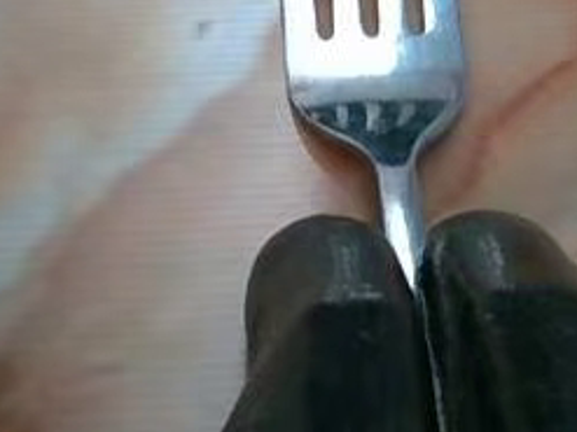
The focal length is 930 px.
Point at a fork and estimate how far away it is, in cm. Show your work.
Pixel: (384, 89)
Edge pixels: (282, 38), (459, 22)
Span in pixels = √((459 - 282)² + (38 - 22)²) = 178 px
True span ≈ 2.4 cm
Depth = focal length · true span / span in pixels = 930 · 2.4 / 178 = 12.5 cm
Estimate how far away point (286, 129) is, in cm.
11.4
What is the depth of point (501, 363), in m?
0.066
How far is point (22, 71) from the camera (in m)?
0.119
